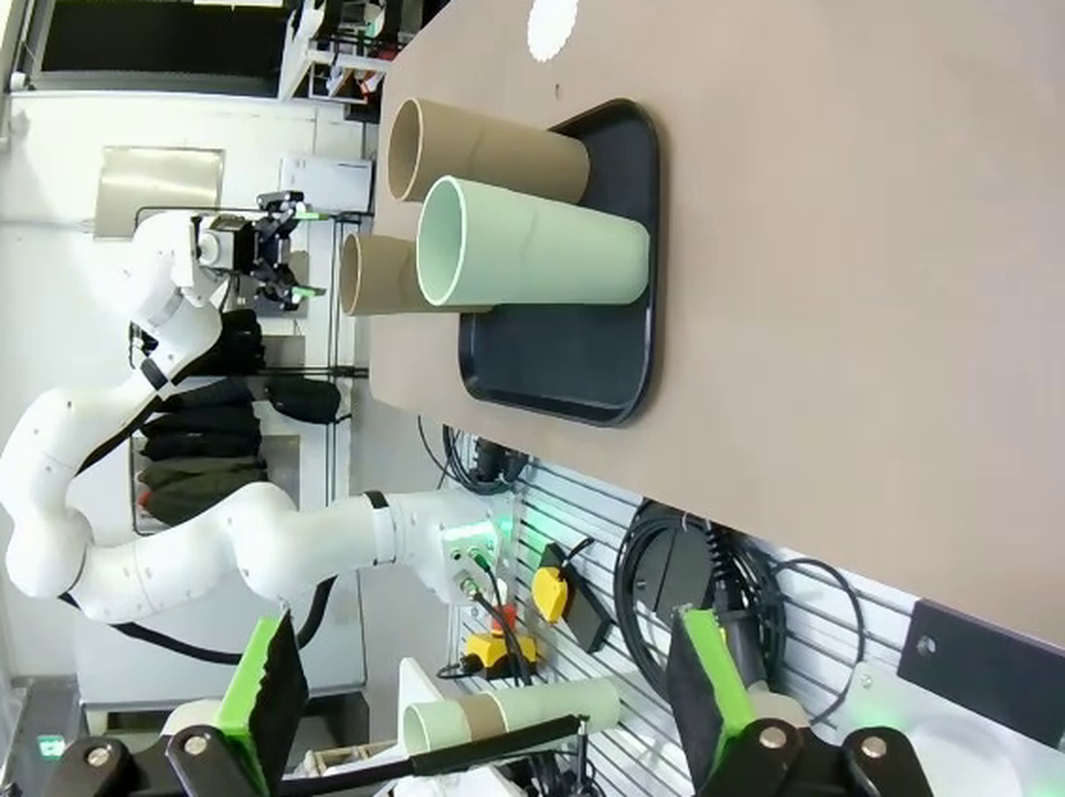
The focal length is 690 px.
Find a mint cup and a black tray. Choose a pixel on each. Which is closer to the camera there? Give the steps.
Mint cup: pixel (494, 245), depth ≈ 41.9 cm
Black tray: pixel (570, 360), depth ≈ 59.4 cm
Comparison: 41.9 < 59.4
Closer to the camera: mint cup
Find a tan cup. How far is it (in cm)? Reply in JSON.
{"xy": [436, 142], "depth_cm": 48.2}
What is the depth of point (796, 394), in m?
0.372
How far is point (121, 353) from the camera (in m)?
3.805
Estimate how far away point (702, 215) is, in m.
0.437
